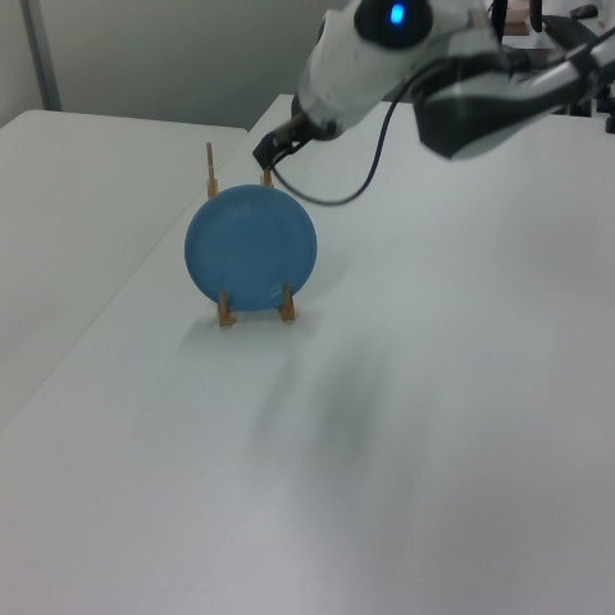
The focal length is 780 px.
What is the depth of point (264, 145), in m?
0.951
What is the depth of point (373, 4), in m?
0.713
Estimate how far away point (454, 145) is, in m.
0.776
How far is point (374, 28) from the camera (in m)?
0.711
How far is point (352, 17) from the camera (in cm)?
72.2
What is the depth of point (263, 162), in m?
0.979
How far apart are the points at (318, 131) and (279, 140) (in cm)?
5.4
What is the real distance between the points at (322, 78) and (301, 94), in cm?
5.6
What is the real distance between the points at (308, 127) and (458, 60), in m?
0.200
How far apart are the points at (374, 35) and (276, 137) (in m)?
0.240
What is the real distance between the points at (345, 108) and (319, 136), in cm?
9.5
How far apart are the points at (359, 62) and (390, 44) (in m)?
0.036
